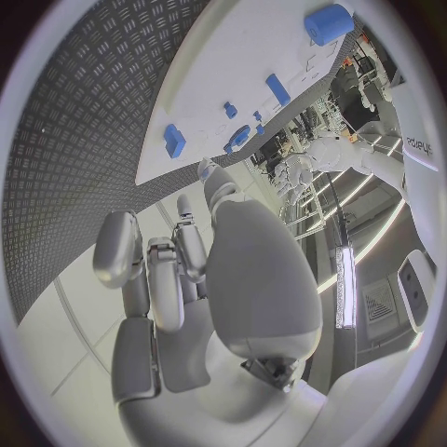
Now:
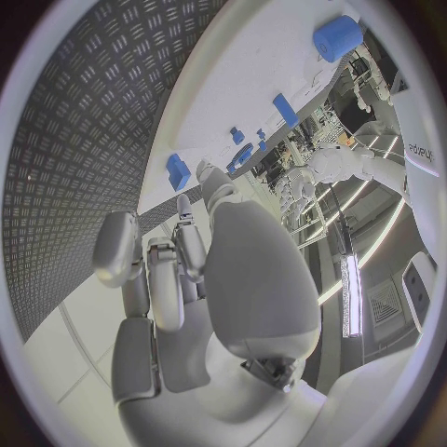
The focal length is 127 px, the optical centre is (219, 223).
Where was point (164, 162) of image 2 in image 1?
[161, 132]
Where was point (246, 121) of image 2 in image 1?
[241, 100]
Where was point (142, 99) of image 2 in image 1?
[144, 71]
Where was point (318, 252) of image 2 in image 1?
[315, 245]
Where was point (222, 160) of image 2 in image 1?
[218, 139]
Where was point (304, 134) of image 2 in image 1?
[304, 125]
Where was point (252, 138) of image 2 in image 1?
[249, 119]
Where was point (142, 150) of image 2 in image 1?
[143, 118]
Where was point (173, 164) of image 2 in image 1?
[170, 133]
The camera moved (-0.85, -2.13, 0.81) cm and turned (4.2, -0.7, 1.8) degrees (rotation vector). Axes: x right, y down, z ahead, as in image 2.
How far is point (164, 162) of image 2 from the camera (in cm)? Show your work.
In image 1: (161, 132)
Lens distortion: too large to triangulate
Depth by eye ~ 11.9 cm
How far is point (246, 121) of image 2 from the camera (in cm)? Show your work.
In image 1: (241, 100)
Lens distortion: too large to triangulate
Depth by eye ~ 14.2 cm
